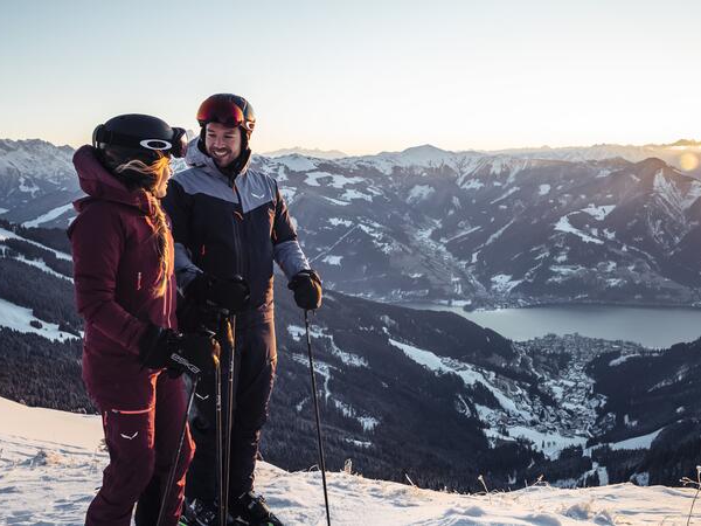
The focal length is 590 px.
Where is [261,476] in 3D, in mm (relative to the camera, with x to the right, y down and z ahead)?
(-1097, 2618, 7345)

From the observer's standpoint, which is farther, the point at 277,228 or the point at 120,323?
the point at 277,228

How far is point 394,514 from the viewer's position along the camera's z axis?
19.5 feet

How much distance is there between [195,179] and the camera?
4.86 meters

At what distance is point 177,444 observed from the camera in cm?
434

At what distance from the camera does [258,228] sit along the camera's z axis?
5.04 meters

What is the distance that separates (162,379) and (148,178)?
1.42m

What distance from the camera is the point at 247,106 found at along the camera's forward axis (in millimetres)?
5038

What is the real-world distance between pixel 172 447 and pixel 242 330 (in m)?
1.04

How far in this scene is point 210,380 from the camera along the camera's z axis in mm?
4682

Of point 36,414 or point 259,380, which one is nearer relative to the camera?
point 259,380

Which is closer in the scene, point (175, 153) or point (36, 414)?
point (175, 153)

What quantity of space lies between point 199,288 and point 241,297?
0.31 meters

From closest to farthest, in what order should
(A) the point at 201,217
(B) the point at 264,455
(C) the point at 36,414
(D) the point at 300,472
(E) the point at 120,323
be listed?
(E) the point at 120,323 < (A) the point at 201,217 < (D) the point at 300,472 < (C) the point at 36,414 < (B) the point at 264,455

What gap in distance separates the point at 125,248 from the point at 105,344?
0.63 m

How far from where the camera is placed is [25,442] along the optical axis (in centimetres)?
1081

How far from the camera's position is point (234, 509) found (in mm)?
5121

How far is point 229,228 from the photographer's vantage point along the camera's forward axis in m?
4.85

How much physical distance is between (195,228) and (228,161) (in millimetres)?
616

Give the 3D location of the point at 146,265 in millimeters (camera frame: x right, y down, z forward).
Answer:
(-1376, 19, 4067)

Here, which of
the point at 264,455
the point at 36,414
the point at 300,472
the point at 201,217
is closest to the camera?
the point at 201,217

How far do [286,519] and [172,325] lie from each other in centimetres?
234

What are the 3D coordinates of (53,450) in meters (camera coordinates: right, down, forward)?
(-4.66, 2.94, 9.50)
